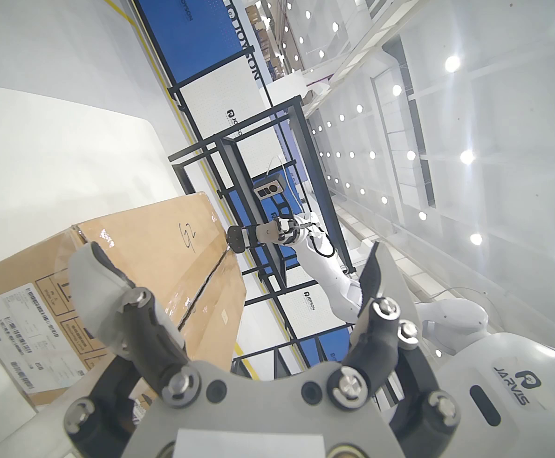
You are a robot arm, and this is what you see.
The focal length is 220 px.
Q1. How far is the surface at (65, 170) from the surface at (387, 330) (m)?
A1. 0.5 meters

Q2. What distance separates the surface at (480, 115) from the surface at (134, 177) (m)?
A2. 5.0 meters

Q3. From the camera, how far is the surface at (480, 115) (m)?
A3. 3.5 meters

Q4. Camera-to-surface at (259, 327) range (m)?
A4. 2.7 meters

